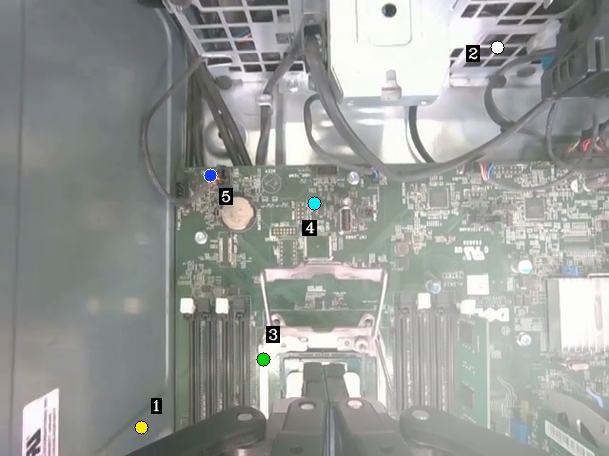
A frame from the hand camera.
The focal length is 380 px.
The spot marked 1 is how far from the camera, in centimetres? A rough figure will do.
Close to 19 centimeters.

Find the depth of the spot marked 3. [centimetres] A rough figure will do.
I'd say 23 centimeters.

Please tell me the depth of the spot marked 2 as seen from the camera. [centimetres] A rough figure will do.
The spot marked 2 sits about 21 centimeters away.

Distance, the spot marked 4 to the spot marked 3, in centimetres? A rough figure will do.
10 centimeters or so.

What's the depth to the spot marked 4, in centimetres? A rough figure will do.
23 centimeters.

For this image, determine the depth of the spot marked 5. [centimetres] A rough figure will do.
Looks like 24 centimeters.

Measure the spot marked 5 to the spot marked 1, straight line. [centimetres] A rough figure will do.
Somewhere around 15 centimeters.

